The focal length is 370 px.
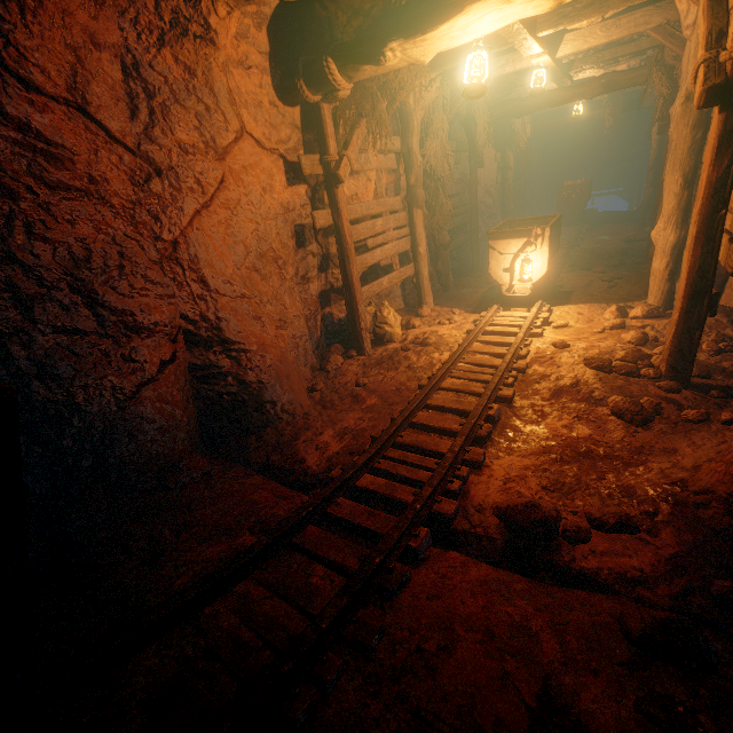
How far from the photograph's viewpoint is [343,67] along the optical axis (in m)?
4.13

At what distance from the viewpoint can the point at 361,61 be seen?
3998mm

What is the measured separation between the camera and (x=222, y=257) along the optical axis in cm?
421

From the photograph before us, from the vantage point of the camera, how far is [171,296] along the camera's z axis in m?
3.80

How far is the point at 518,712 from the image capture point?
1.55 meters

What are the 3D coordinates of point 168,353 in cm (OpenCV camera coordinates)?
(-204, -14, 379)

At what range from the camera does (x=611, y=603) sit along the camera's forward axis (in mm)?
2135

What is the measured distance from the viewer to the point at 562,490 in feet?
9.86

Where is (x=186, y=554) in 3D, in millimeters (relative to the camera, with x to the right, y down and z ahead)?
(-1230, 1285, 2500)

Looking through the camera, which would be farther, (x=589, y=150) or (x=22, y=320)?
(x=589, y=150)

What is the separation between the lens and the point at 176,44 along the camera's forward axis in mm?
3482

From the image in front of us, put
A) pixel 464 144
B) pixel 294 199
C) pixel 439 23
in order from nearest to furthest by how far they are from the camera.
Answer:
pixel 439 23
pixel 294 199
pixel 464 144

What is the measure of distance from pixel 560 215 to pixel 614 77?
147 inches

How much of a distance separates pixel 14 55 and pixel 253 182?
2213mm

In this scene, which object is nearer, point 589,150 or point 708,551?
point 708,551

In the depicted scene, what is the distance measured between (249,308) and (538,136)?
20.1 meters

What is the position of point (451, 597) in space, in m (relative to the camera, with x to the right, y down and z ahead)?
(0.50, 1.35, 2.14)

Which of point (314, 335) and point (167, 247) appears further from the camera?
point (314, 335)

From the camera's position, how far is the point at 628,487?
288cm

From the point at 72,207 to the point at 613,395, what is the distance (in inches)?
219

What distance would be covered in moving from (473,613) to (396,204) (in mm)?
6681

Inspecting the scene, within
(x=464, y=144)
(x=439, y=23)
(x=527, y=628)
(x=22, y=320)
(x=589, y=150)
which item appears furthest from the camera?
(x=589, y=150)

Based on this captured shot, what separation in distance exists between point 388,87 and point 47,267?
481cm
